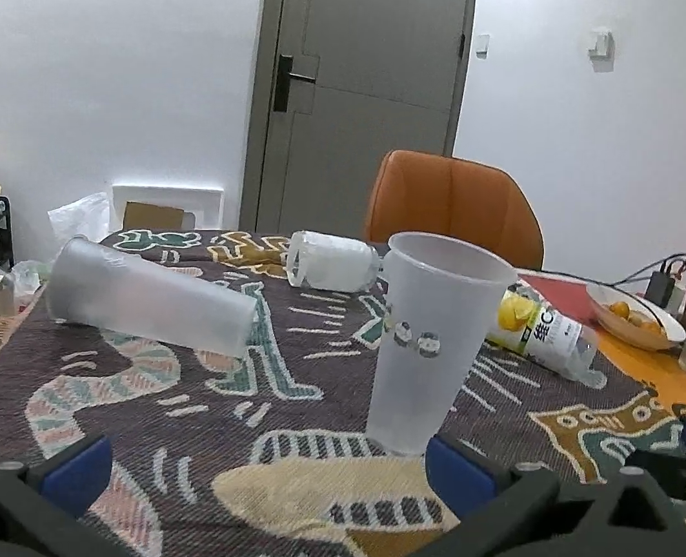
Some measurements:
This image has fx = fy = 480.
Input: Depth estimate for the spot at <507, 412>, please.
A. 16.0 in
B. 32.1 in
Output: A
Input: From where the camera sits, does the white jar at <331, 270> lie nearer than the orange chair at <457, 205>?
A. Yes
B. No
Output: A
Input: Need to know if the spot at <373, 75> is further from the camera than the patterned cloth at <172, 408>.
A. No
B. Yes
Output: B
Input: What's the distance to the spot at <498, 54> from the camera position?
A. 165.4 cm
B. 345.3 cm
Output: A
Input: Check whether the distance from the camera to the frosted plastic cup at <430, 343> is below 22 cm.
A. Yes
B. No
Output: B
